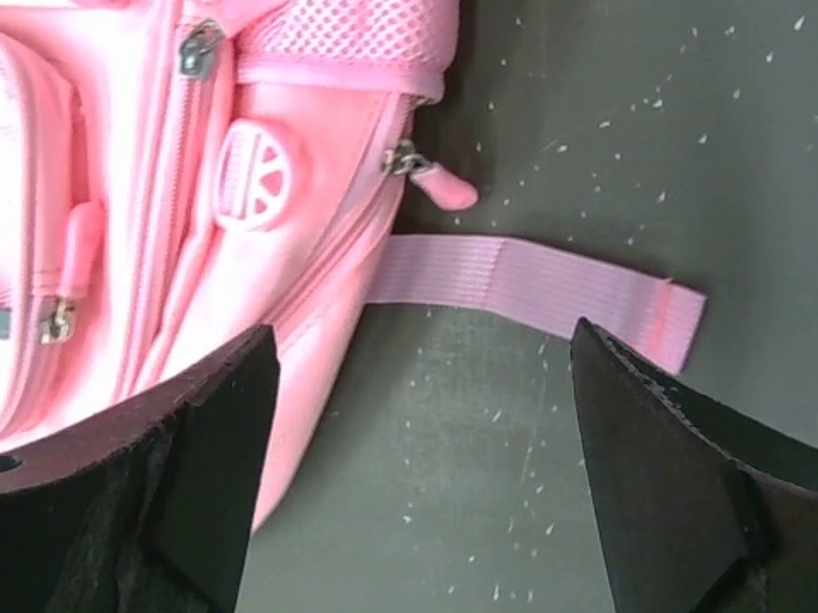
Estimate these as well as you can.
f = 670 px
### Does aligning the hand with the loose strap at x=528, y=294 involve moving right?
Yes

### Looking down the gripper's axis, how far ahead of the tips is the loose strap at x=528, y=294?
About 5.5cm

